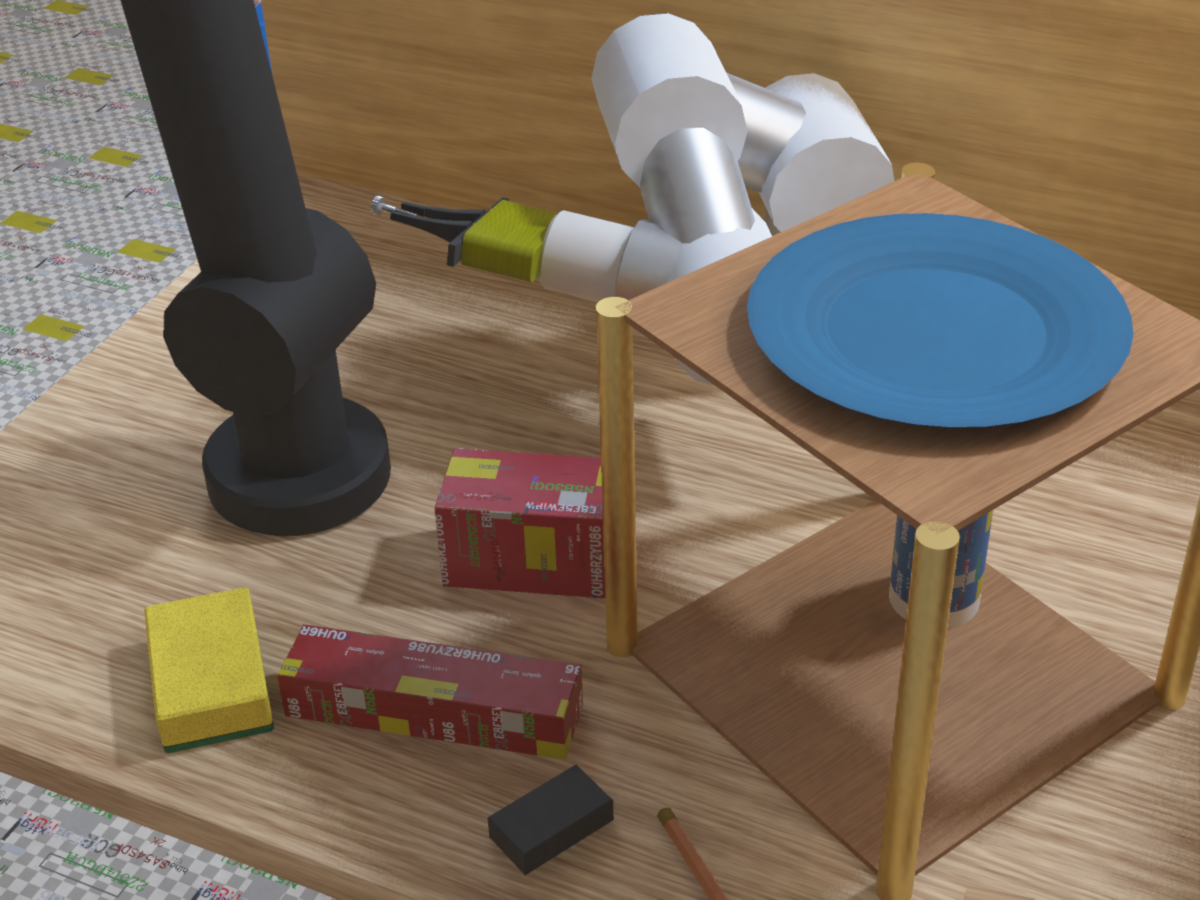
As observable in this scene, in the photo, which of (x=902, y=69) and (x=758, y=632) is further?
(x=902, y=69)

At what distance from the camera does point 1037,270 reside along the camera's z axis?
1.057 meters

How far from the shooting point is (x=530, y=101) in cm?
159.1

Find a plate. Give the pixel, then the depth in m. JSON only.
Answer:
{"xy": [940, 320], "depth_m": 1.030}

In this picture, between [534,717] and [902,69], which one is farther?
[902,69]

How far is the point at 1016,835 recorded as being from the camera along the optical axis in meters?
1.094

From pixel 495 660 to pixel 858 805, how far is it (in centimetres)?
25.1

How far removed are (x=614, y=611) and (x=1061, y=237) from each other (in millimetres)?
524

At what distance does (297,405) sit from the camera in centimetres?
129.2

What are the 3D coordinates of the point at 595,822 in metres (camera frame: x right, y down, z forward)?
(-0.003, 0.229, 1.099)

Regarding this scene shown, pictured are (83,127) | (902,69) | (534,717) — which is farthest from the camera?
(83,127)

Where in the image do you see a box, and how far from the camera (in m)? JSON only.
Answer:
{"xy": [432, 691], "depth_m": 1.147}

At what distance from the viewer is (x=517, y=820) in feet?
3.567

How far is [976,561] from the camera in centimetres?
120.0

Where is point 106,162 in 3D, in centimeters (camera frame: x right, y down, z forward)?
(-101.3, -59.0, 366.1)

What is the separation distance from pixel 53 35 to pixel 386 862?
11.408 feet

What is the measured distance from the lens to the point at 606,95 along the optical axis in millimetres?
1324

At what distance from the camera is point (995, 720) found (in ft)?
3.812

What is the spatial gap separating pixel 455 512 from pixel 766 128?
1.224 feet
